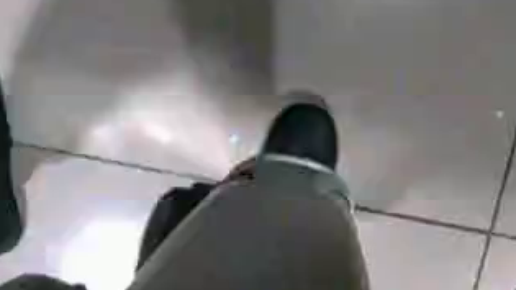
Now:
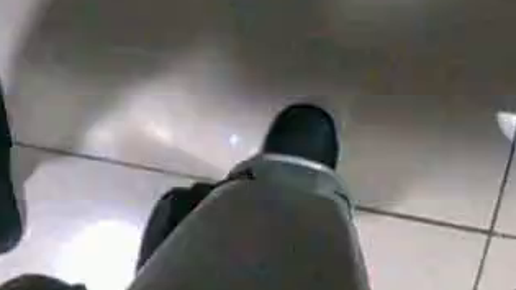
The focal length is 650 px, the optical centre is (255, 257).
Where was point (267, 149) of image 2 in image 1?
[268, 149]
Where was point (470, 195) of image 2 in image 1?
[471, 195]
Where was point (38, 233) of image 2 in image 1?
[38, 233]
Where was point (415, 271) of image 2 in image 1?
[415, 271]
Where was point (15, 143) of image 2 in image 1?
[15, 143]
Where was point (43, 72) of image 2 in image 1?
[43, 73]
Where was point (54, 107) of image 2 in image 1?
[55, 107]
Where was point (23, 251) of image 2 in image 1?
[23, 251]
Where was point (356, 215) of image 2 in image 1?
[356, 215]
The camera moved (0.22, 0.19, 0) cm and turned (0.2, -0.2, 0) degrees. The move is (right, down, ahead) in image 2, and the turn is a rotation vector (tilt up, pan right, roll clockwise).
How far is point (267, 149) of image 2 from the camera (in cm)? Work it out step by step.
In image 1: (268, 149)
Lens distortion: small
With the camera's turn undone = (268, 149) rotated by (-0.2, 0.2, 0) degrees = (270, 151)
Disparity in x = 270 - 267 = 3 px, too small to triangulate
Depth by eye ≈ 52.1 cm
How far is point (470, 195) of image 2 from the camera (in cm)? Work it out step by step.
In image 1: (471, 195)
Lens distortion: small
With the camera's turn undone = (471, 195) rotated by (-0.2, 0.2, 0) degrees = (473, 197)
Disparity in x = 473 - 470 = 3 px, too small to triangulate
Depth by eye ≈ 52.5 cm
